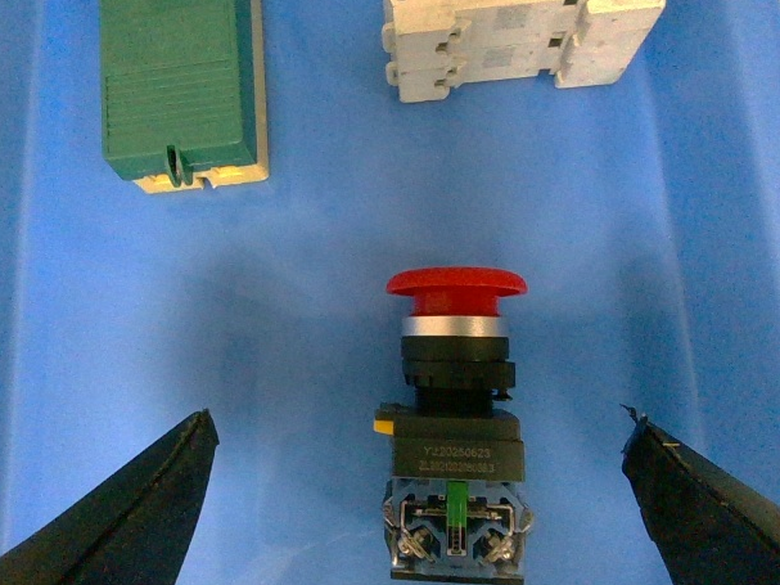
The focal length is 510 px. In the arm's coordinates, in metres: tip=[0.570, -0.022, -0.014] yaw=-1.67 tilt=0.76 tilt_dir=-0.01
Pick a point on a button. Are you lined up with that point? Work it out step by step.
Button: at (451, 441)
Spot straight below the gripper: (411, 419)
Gap right in the picture ~ 0.011 m
Gap up in the picture ~ -0.005 m
Picture right, in the arm's axes = (cos(yaw), sin(yaw)) = (cos(-1.67), sin(-1.67)) = (-0.099, -0.995)
Picture up, in the arm's axes = (-sin(yaw), cos(yaw)) = (0.995, -0.099)
Move = gap right * picture right + gap up * picture up = 0.011 * (-0.099, -0.995) + (-0.005) * (0.995, -0.099) = (-0.006, -0.010) m
New position = tip + move = (0.570, -0.022) + (-0.006, -0.010) = (0.564, -0.032) m
Length of the move = sqrt((-0.006)**2 + (-0.010)**2) = 0.012 m
Lined up (within 0.02 m)? 0.012 < 0.02, so yes
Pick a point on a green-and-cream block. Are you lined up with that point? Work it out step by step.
Green-and-cream block: at (183, 88)
Spot straight below the gripper: (411, 419)
Gap right in the picture ~ -0.068 m
Gap up in the picture ~ 0.096 m
Picture right, in the arm's axes = (cos(yaw), sin(yaw)) = (cos(-1.67), sin(-1.67)) = (-0.099, -0.995)
Picture up, in the arm's axes = (-sin(yaw), cos(yaw)) = (0.995, -0.099)
Move = gap right * picture right + gap up * picture up = -0.068 * (-0.099, -0.995) + 0.096 * (0.995, -0.099) = (0.102, 0.058) m
New position = tip + move = (0.570, -0.022) + (0.102, 0.058) = (0.672, 0.036) m
Length of the move = sqrt(0.102**2 + 0.058**2) = 0.117 m
Lined up (within 0.02 m)? 0.117 >= 0.02, so no
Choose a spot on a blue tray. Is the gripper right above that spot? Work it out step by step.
Blue tray: at (62, 315)
Spot straight below the gripper: (411, 419)
Gap right in the picture ~ -0.119 m
Gap up in the picture ~ 0.033 m
Picture right, in the arm's axes = (cos(yaw), sin(yaw)) = (cos(-1.67), sin(-1.67)) = (-0.099, -0.995)
Picture up, in the arm's axes = (-sin(yaw), cos(yaw)) = (0.995, -0.099)
Move = gap right * picture right + gap up * picture up = -0.119 * (-0.099, -0.995) + 0.033 * (0.995, -0.099) = (0.045, 0.115) m
New position = tip + move = (0.570, -0.022) + (0.045, 0.115) = (0.615, 0.093) m
Length of the move = sqrt(0.045**2 + 0.115**2) = 0.123 m
Lined up (within 0.02 m)? 0.123 >= 0.02, so no
